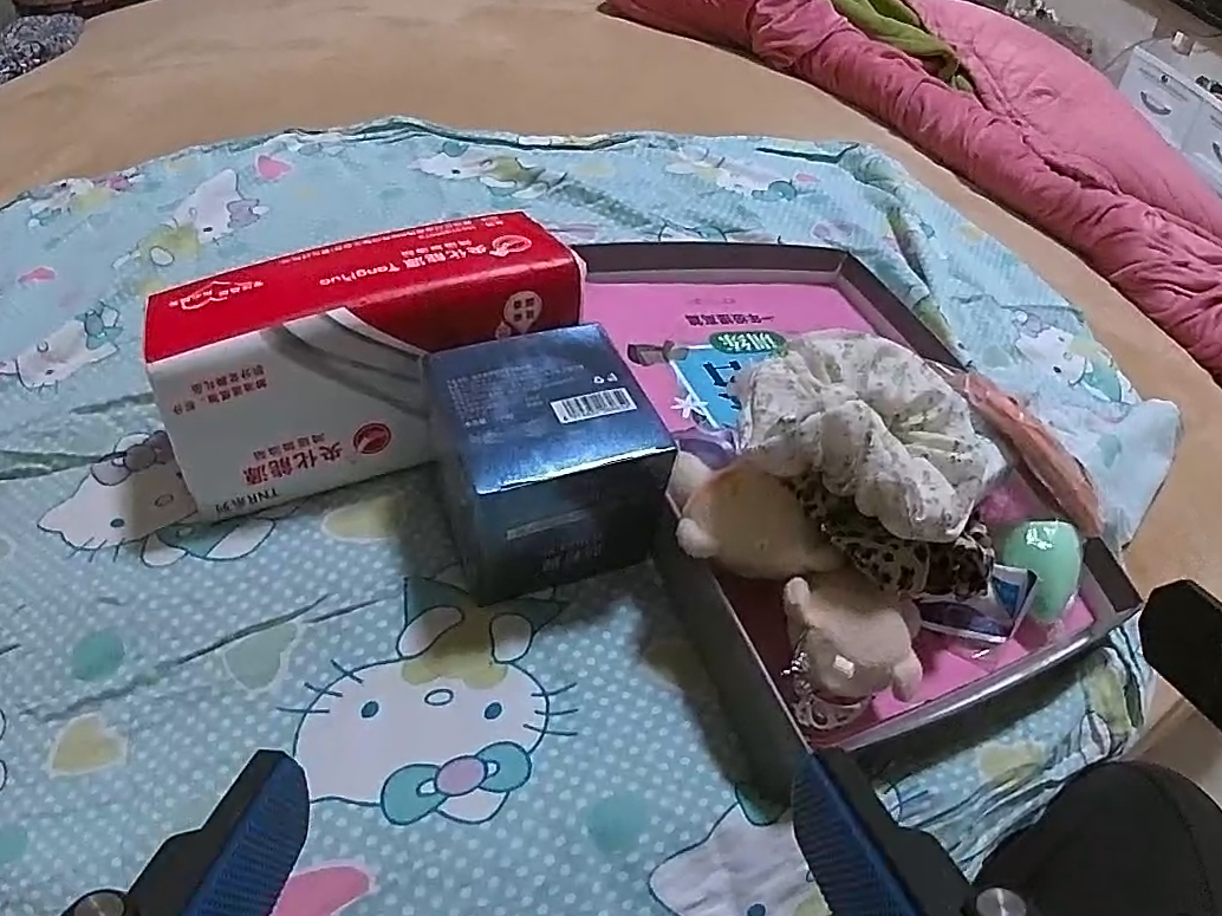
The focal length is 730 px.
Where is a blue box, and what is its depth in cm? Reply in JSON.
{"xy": [552, 448], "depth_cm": 24.1}
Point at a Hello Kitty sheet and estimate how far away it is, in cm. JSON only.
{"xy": [14, 465], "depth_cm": 28.6}
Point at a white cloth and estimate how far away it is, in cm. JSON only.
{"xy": [855, 411], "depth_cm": 21.7}
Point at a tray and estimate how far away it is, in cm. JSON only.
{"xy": [690, 310], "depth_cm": 39.8}
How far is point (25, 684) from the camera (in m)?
0.22
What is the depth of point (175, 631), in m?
0.25
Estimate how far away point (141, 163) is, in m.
0.49
